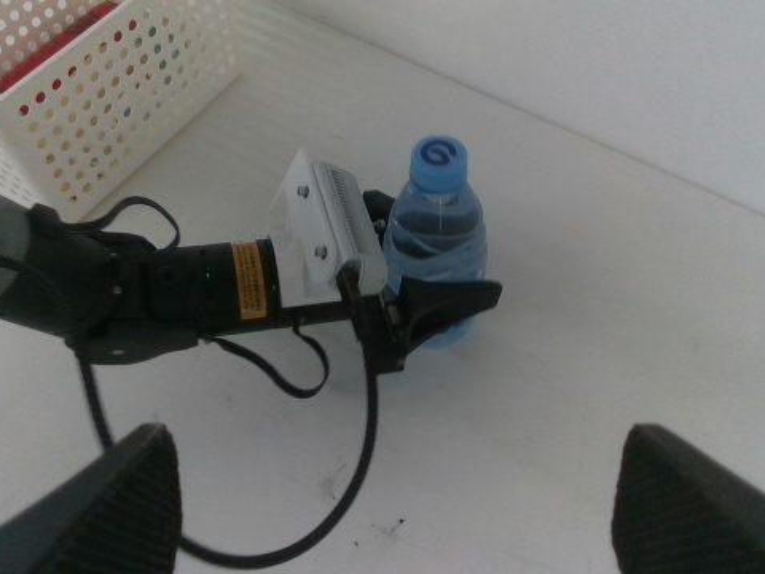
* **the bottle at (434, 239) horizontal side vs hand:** right
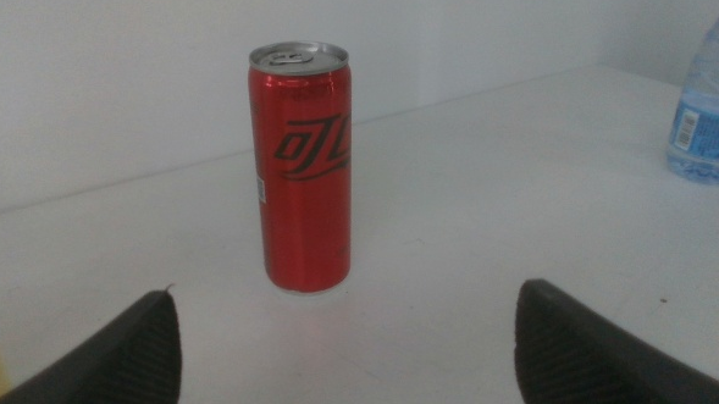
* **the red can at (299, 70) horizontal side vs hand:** left
